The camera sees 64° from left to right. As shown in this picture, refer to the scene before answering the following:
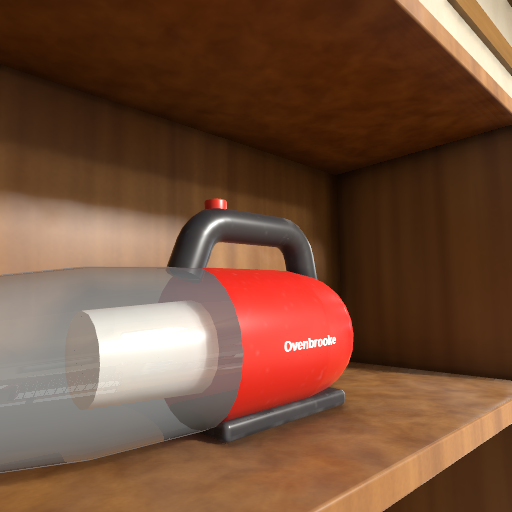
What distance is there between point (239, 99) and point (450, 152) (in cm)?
26.3

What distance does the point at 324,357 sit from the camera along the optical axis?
27.8 cm

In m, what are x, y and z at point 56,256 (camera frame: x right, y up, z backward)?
(-0.157, 0.000, -0.320)

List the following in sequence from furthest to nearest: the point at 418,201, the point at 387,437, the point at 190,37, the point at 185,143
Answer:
the point at 418,201 > the point at 185,143 > the point at 190,37 > the point at 387,437

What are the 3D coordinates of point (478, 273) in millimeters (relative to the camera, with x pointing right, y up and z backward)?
(241, -19, -440)

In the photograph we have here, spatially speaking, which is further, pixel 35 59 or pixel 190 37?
pixel 35 59

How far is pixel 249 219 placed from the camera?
11.63 inches

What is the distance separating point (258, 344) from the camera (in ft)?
0.776

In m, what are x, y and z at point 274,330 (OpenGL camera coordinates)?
(0.011, -0.045, -0.248)

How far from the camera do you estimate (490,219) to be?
435 millimetres

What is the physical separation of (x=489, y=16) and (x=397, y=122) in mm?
1136

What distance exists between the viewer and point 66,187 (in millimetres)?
330

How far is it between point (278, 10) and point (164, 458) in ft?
0.887

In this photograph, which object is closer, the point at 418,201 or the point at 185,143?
the point at 185,143

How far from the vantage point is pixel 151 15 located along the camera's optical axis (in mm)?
256

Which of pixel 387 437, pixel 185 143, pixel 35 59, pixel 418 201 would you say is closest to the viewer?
pixel 387 437

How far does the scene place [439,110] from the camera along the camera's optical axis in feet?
1.279

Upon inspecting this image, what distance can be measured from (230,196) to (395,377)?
0.865 ft

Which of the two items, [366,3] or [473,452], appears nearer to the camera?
[366,3]

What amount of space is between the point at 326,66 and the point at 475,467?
426 millimetres

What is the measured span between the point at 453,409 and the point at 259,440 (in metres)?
0.159

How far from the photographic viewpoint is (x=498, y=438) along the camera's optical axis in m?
0.416

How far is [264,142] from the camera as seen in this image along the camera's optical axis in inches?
18.21
